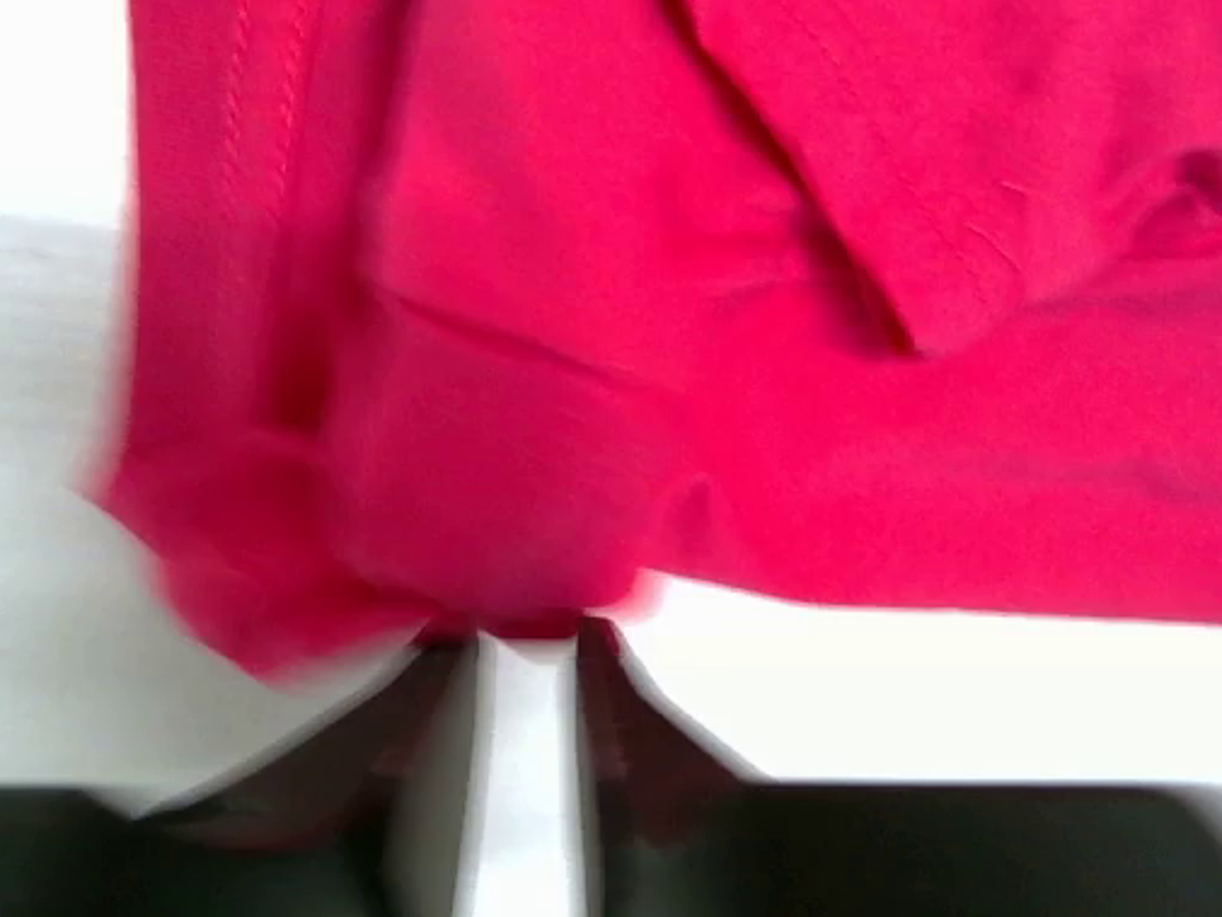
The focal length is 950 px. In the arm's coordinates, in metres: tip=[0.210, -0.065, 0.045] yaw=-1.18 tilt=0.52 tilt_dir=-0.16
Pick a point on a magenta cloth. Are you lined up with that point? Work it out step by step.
Magenta cloth: at (787, 267)
Where the gripper would land: (495, 577)
Offset right in the image ≈ 0.054 m
Offset up in the image ≈ 0.050 m
Image right, in the arm's axes = (cos(yaw), sin(yaw)) = (cos(-1.18), sin(-1.18)) = (0.381, -0.925)
Image up, in the arm's axes = (-sin(yaw), cos(yaw)) = (0.925, 0.381)
Move = offset right × image right + offset up × image up = 0.054 × (0.381, -0.925) + 0.050 × (0.925, 0.381) = (0.067, -0.031) m
New position = tip + move = (0.210, -0.065) + (0.067, -0.031) = (0.277, -0.096) m
Length of the move = √(0.067² + (-0.031)²) = 0.074 m
Lined up (within 0.02 m)? 0.074 ≥ 0.02, so no
